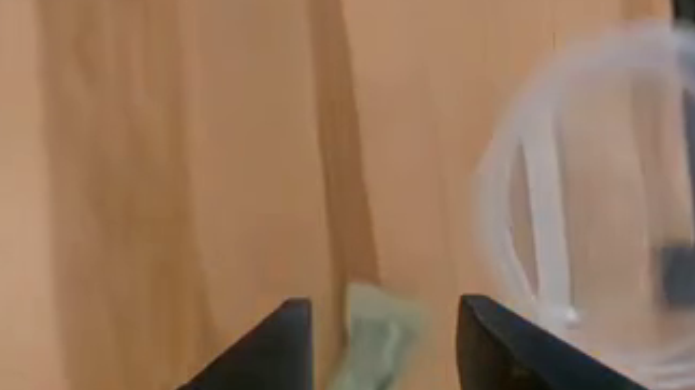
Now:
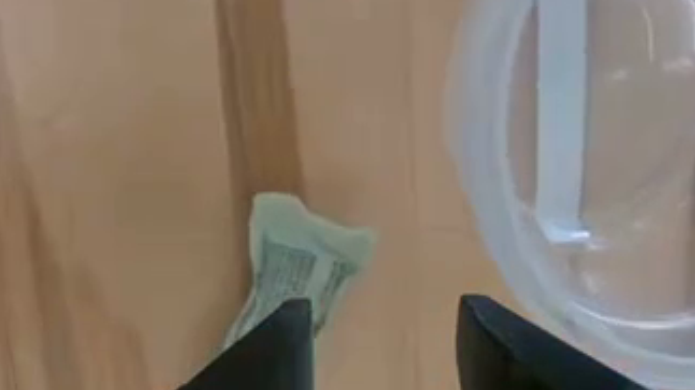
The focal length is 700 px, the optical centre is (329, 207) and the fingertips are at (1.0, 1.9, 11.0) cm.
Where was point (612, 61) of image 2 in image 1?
[579, 196]
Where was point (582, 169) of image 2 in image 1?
[568, 267]
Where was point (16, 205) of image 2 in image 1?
[190, 293]
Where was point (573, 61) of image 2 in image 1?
[554, 194]
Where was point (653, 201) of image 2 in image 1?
[622, 292]
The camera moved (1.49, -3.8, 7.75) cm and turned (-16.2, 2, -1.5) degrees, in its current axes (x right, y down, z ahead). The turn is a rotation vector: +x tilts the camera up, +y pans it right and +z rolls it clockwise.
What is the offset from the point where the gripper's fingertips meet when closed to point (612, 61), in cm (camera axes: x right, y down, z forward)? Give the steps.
In image 1: (579, 196)
Lens distortion: small
Without the rotation = (579, 196) rotated by (16.2, -2, 1.5) degrees = (565, 0)
Shift in y = 0 - 61 = -61 px
Pixels from centre = 0 - 207 = -207 px
Depth = (focal length * move down - pixels from centre * move ahead) / shift = (700 * (-3.8) - (-207) * 7.75) / (-61) = (-2660 - (-1604.25)) / (-61) = -1055.75 / (-61) = 17.3 cm
Right of the camera = (x - centre x) * depth / focal length = (612 - 329) * 17.3 / 700 = 7.0 cm
Down from the camera = (y - centre y) * depth / focal length = (61 - 207) * 17.3 / 700 = -3.6 cm
From the fingertips = (right, down, depth) - fingertips = (7.0, -3.6, 17.3) - (1.0, 1.9, 11.0) = (6.0, -5.5, 6.3) cm
Between the fingers? no
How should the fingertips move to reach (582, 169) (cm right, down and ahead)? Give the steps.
In image 1: (568, 267)
Lens distortion: small
Without the rotation = (568, 267) rotated by (16.2, -2, 1.5) degrees = (545, 74)
Shift in y = 74 - 169 = -95 px
Pixels from centre = 74 - 207 = -133 px
Depth = (focal length * move down - pixels from centre * move ahead) / shift = (700 * (-3.8) - (-133) * 7.75) / (-95) = (-2660 - (-1030.75)) / (-95) = -1629.25 / (-95) = 17.1 cm
Right of the camera = (x - centre x) * depth / focal length = (582 - 329) * 17.1 / 700 = 6.2 cm
Down from the camera = (y - centre y) * depth / focal length = (169 - 207) * 17.1 / 700 = -0.9 cm
From the fingertips = (right, down, depth) - fingertips = (6.2, -0.9, 17.1) - (1.0, 1.9, 11.0) = (5.2, -2.8, 6.1) cm
Between the fingers? no
